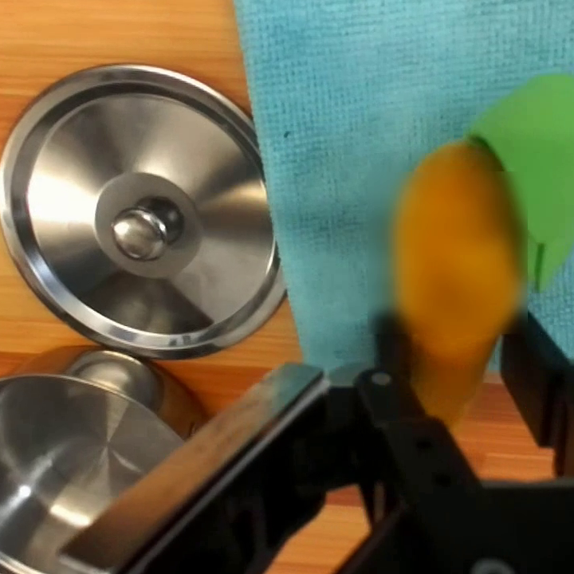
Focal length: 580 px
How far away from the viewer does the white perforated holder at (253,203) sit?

Not in view

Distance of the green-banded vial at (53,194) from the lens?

Not in view

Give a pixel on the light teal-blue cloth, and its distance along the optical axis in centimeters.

(361,119), 17.1 cm

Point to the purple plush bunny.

Purple plush bunny not visible

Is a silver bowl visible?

Yes

